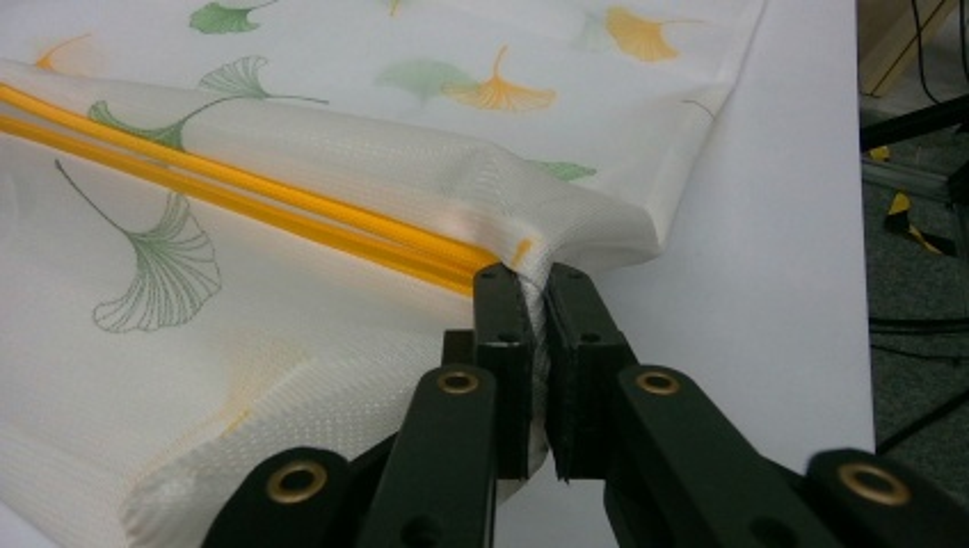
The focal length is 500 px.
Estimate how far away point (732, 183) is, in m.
0.21
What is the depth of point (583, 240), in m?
0.13
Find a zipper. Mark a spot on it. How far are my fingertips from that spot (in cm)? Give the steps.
Where the fingertips would meet: at (522, 302), depth ≈ 11.2 cm
Zipper: at (357, 231), depth ≈ 16.0 cm
Ahead = object depth − fingertip depth = 16.0 − 11.2 = 4.8 cm
Right of the fingertips ≈ -4.9 cm
Down from the fingertips ≈ -2.0 cm
Distance = √(ahead² + right² + down²) = √(4.8² + (-4.9)² + (-2.0)²) = 7.1 cm
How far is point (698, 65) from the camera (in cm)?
25.6
